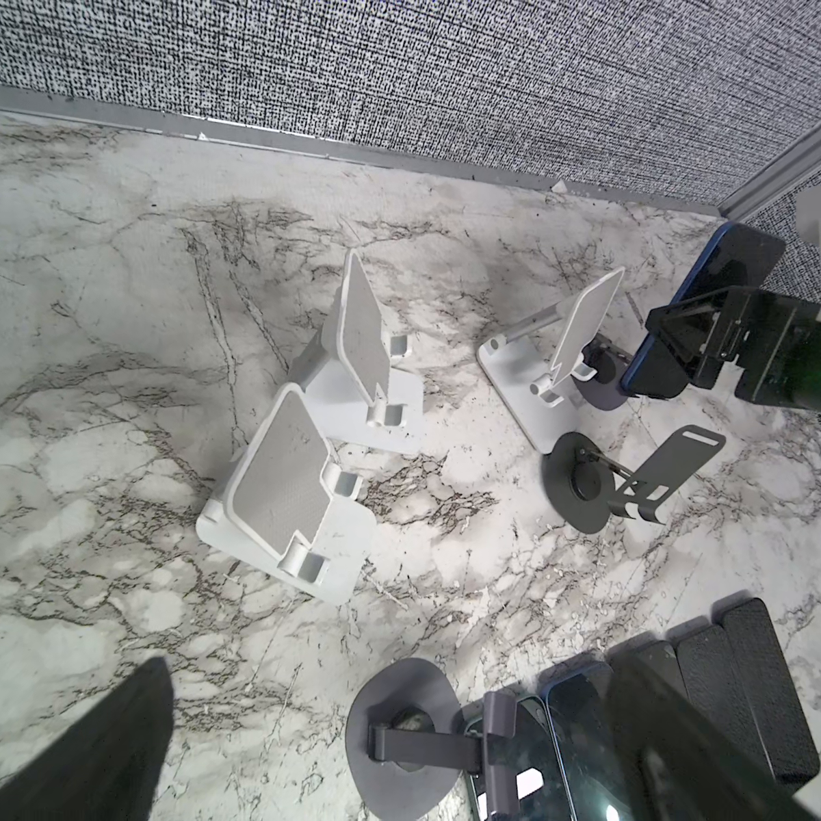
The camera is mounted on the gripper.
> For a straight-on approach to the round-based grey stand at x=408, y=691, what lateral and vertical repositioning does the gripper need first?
That's 1.5 cm right and 20.4 cm down.
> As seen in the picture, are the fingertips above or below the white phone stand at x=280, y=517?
The fingertips appear below the white phone stand at x=280, y=517 in the picture.
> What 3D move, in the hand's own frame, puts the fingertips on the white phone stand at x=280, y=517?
Shift 5.1 cm left, 5.5 cm down and 12.3 cm forward.
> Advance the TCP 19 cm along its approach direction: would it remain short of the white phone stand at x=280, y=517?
No.
